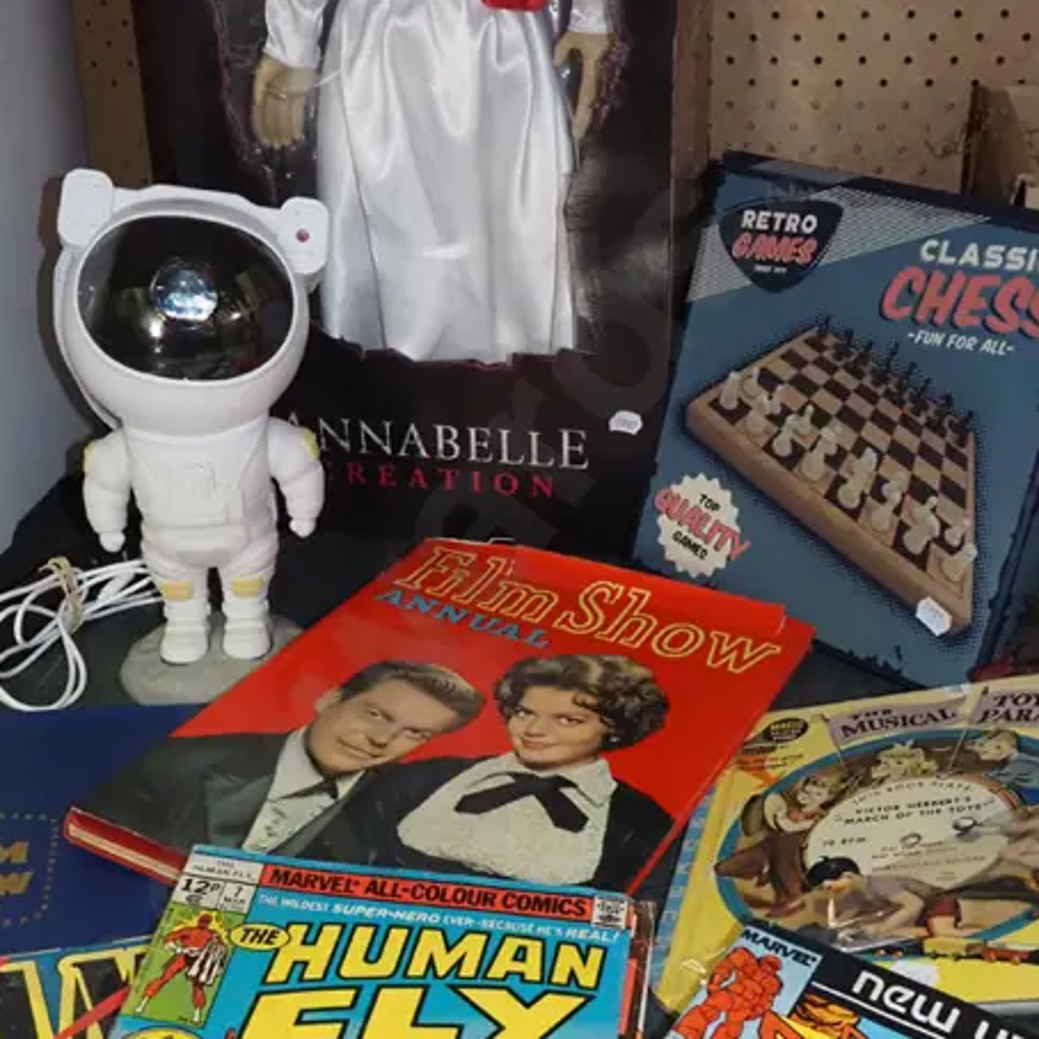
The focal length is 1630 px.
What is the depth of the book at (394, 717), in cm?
71.6
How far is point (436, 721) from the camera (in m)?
0.707
